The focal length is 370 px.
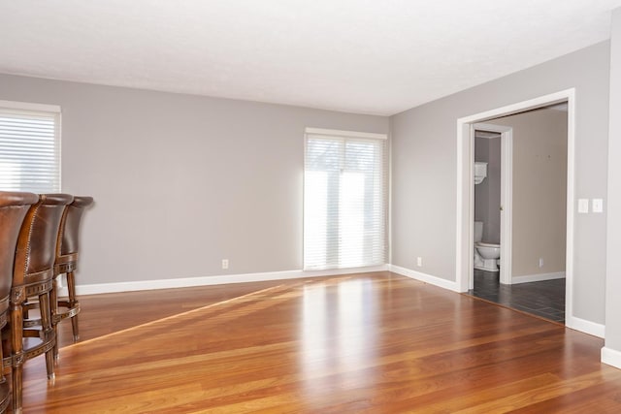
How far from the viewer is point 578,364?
105 inches

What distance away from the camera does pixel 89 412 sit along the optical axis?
2.00 meters

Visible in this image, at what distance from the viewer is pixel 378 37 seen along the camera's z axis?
10.4 ft

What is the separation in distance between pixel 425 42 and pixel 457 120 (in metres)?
1.79

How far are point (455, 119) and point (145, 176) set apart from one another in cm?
410

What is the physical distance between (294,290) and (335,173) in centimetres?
195

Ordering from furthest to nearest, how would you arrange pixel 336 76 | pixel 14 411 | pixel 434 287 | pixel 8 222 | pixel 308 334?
pixel 434 287
pixel 336 76
pixel 308 334
pixel 14 411
pixel 8 222

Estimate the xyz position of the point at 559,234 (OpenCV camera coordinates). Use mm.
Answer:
(3682, 402, 5457)

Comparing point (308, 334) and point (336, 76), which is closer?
point (308, 334)

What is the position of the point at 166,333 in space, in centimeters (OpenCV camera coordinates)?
(-126, 111, 323)

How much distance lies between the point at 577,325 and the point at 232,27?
3996 millimetres

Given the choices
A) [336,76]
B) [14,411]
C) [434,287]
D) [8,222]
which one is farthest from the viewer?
[434,287]

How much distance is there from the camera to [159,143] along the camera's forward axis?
15.8ft

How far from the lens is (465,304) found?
4.17 metres

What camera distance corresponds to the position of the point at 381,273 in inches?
233

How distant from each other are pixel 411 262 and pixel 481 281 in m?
1.01

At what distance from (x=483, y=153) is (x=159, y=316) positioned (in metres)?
6.32

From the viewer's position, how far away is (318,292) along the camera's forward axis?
471 cm

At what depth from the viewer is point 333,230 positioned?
570 cm

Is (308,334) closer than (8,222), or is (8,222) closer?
(8,222)

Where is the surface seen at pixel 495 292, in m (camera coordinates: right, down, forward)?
(2.38, 1.10, 4.74)

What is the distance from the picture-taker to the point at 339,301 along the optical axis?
4297 mm

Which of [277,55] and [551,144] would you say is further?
[551,144]
